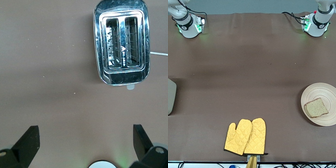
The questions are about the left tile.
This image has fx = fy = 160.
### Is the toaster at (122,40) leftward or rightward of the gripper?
right

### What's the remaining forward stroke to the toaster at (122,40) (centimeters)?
29.7 cm

